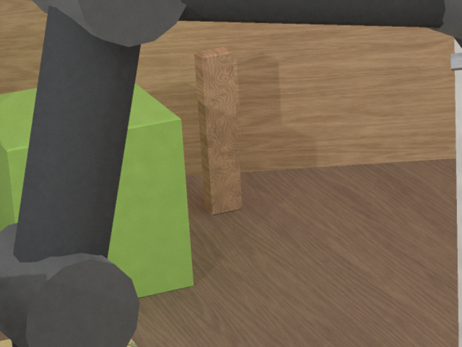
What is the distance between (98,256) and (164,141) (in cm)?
220.1

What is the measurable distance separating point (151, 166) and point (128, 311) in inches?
86.38

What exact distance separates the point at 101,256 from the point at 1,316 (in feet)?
0.318

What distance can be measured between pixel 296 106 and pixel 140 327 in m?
0.981

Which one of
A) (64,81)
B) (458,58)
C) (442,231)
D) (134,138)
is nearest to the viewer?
(64,81)

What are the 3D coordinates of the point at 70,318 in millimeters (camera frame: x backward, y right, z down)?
(-1369, -130, 117)

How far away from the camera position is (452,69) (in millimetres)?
1562

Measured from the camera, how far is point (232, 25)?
423.3 cm

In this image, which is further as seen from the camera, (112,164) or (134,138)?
(134,138)

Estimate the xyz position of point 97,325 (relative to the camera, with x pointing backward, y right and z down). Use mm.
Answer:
(-1385, -109, 124)

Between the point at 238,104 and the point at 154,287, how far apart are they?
2.559ft

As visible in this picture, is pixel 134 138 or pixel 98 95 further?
pixel 134 138

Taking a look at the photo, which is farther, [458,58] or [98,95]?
[458,58]

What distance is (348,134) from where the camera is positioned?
170.91 inches

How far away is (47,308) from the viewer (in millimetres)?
1355

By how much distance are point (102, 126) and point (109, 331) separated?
0.171 meters

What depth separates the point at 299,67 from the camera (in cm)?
427.5

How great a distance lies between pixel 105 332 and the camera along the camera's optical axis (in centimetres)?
139.1

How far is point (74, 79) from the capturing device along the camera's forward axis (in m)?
1.342

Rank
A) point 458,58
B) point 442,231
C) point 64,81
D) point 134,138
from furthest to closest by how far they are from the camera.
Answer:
point 442,231 > point 134,138 > point 458,58 > point 64,81

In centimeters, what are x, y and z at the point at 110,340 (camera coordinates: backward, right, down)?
(-139.5, -10.0, 13.8)

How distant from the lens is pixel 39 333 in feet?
4.455

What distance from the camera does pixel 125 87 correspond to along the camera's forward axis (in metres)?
1.359
